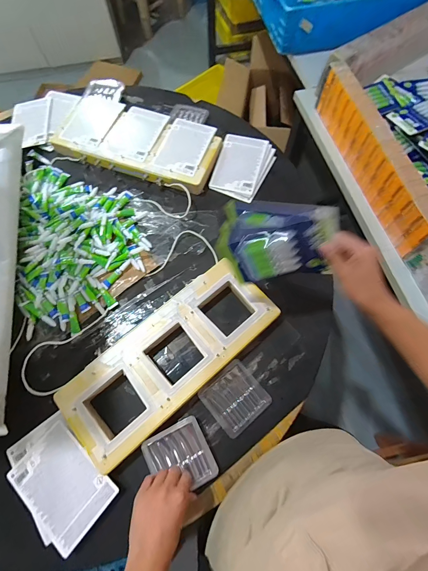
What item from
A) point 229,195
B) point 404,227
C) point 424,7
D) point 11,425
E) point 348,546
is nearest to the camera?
point 348,546

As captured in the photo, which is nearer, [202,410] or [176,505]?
[176,505]

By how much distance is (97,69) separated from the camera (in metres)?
2.10

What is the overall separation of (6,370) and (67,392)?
12.0cm

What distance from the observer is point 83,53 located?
1.95m

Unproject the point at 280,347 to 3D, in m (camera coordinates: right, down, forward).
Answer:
(0.136, 0.127, 0.564)

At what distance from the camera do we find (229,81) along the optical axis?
4.719ft

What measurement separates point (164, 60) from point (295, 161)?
1.77 meters

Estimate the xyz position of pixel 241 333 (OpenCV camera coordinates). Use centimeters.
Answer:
(5.4, 9.4, 54.6)

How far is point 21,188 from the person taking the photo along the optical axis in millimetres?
686

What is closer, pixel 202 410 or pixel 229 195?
pixel 202 410

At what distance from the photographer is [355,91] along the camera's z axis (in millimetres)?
668

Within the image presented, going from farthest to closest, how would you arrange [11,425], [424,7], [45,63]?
[45,63] > [424,7] > [11,425]

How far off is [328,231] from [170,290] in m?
0.35

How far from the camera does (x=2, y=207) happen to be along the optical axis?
23.22 inches

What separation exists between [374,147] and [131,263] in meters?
0.61

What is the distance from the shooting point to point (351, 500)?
240 millimetres

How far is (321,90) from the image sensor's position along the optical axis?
0.78m

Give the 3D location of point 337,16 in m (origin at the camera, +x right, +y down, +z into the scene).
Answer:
(0.396, -0.867, 0.895)

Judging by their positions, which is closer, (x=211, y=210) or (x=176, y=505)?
(x=176, y=505)

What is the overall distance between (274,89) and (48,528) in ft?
5.97

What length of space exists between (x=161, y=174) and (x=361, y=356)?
118.3 cm

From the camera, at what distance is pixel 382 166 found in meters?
0.62
